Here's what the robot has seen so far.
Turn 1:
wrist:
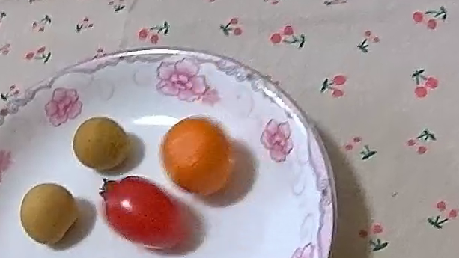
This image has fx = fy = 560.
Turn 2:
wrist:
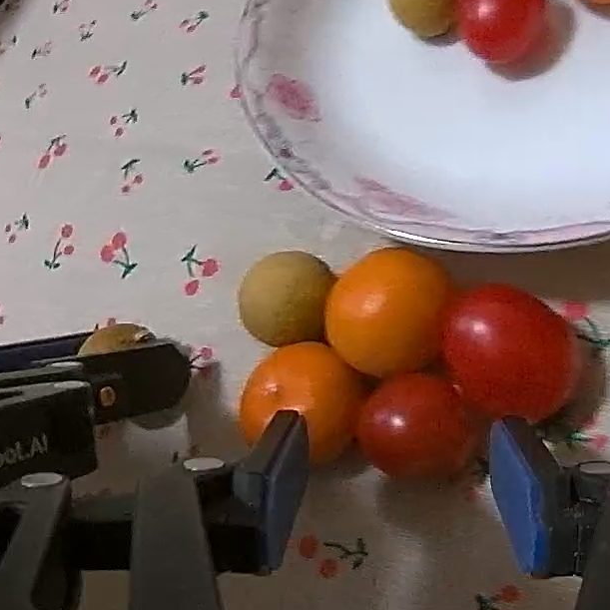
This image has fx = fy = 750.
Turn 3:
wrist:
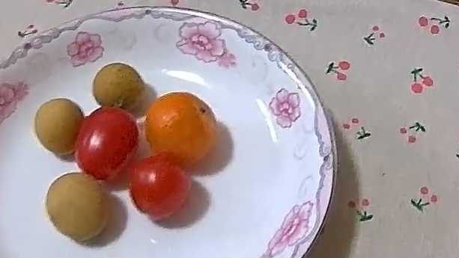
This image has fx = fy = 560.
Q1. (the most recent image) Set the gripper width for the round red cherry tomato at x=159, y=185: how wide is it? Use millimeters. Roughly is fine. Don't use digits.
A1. thirty-one millimetres

